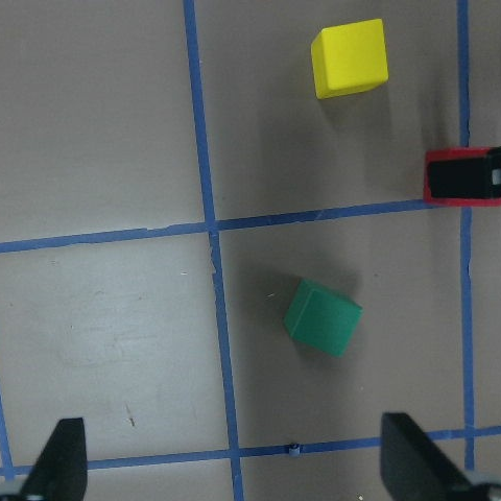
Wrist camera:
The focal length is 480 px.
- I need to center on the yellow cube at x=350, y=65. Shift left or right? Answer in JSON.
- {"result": "right"}
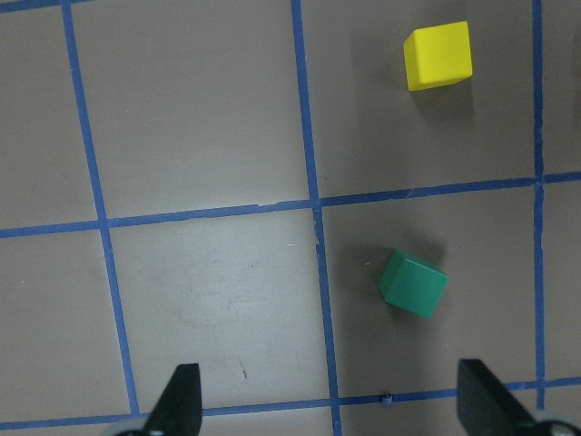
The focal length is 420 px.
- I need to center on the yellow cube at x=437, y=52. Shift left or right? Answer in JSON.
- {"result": "right"}
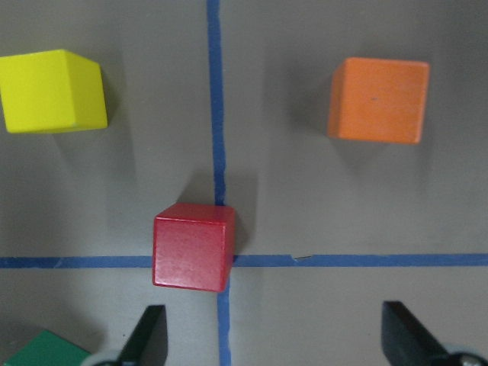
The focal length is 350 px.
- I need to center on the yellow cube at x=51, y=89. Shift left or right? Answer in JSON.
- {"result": "left"}
